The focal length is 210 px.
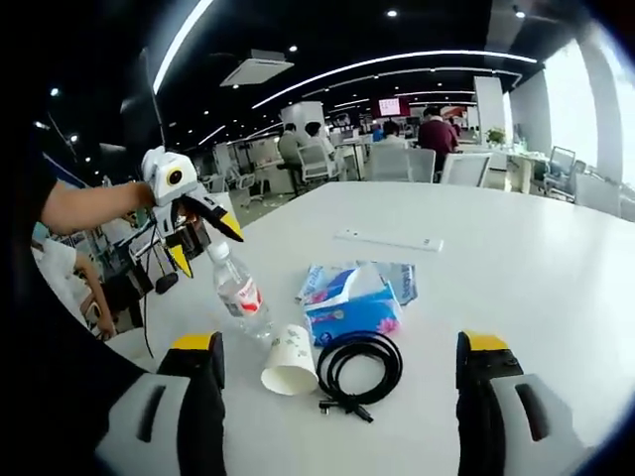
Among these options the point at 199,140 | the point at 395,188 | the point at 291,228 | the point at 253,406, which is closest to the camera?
the point at 253,406

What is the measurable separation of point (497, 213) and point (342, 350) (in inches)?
26.37

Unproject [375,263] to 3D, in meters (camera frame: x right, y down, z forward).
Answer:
(0.087, 0.045, 0.434)

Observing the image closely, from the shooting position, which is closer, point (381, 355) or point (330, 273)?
point (381, 355)

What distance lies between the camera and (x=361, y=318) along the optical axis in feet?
0.961

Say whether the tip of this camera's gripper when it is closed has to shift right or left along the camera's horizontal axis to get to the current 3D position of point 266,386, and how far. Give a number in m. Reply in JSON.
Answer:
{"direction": "left", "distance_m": 0.097}

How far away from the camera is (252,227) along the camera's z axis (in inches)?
31.88

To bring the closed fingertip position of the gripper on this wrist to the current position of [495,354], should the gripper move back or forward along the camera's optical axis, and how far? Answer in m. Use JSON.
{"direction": "back", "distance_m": 0.062}

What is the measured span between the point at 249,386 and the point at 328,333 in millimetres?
151

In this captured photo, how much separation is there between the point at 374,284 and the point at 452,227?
377mm

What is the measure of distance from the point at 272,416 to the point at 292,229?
23.10 inches

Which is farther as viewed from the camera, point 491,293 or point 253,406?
point 491,293

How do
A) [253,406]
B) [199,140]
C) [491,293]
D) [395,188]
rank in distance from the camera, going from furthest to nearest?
1. [199,140]
2. [395,188]
3. [491,293]
4. [253,406]

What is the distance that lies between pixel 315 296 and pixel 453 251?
13.06 inches

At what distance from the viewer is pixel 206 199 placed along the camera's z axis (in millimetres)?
273

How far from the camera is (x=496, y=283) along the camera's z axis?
1.044 ft

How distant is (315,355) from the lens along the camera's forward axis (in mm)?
282

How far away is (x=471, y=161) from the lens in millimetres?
909

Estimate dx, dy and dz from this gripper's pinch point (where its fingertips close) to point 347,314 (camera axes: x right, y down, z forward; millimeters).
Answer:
(9, 52, 170)

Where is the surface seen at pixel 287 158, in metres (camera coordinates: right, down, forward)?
(-0.732, -1.313, 3.071)

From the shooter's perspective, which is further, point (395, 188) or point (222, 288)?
point (395, 188)

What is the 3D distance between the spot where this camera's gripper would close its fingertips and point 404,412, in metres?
0.174

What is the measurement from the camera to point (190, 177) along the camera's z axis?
243 millimetres

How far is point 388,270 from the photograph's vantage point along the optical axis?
413 millimetres

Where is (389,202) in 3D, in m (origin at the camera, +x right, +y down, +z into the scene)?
(0.214, -0.151, 0.786)

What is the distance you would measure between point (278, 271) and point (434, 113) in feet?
8.484

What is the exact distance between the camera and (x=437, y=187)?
2.875ft
